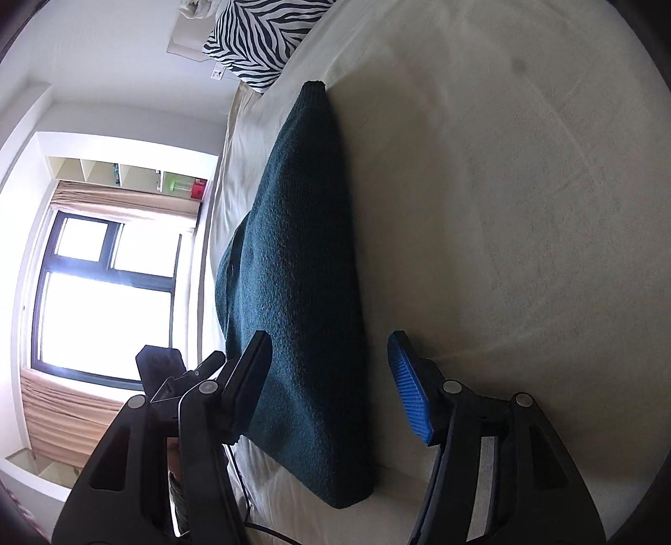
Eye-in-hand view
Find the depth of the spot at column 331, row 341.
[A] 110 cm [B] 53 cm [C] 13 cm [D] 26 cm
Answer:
C
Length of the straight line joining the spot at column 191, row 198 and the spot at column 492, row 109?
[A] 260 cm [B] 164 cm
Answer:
A
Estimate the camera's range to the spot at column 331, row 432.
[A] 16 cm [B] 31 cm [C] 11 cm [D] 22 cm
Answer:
C
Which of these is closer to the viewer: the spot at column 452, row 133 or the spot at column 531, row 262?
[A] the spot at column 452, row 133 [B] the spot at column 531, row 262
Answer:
B
